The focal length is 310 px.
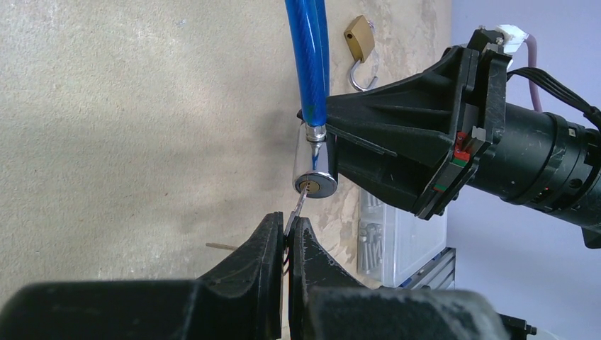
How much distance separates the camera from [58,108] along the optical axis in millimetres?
128

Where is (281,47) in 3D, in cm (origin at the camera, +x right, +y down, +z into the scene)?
(-1.8, -9.6, 23.2)

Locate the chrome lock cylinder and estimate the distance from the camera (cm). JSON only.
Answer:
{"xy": [315, 159], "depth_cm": 16.2}

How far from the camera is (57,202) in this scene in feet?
0.423

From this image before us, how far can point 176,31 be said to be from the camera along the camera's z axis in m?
0.167

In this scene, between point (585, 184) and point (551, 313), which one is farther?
point (551, 313)

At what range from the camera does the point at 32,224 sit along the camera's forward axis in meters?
0.123

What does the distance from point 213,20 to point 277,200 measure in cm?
12.9

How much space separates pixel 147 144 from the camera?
0.158 metres

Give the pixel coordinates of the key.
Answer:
[299,203]

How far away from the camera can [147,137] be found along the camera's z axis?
6.18 inches

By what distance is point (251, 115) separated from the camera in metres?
0.212

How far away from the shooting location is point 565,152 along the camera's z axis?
0.164 metres

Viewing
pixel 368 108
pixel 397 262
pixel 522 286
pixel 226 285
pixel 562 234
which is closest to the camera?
pixel 226 285

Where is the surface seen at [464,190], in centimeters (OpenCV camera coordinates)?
(34.6, 3.8, 65.7)

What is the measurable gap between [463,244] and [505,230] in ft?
0.292

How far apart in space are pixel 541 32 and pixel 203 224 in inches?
27.43

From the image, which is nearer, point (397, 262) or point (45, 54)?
point (45, 54)

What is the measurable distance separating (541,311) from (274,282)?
2.331ft
